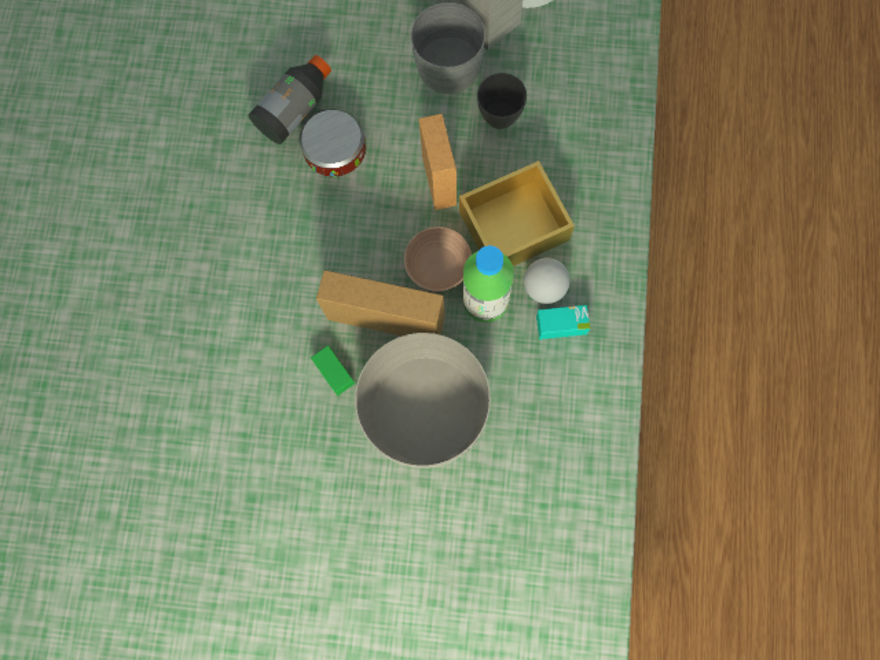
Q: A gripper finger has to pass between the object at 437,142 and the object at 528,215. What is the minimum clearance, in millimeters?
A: 10 mm
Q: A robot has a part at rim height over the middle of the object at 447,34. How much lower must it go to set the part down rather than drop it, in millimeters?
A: 69 mm
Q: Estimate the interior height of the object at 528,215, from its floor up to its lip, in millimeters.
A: 46 mm
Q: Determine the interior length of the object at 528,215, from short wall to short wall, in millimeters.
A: 101 mm
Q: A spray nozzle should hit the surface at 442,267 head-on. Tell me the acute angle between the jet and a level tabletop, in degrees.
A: 90°
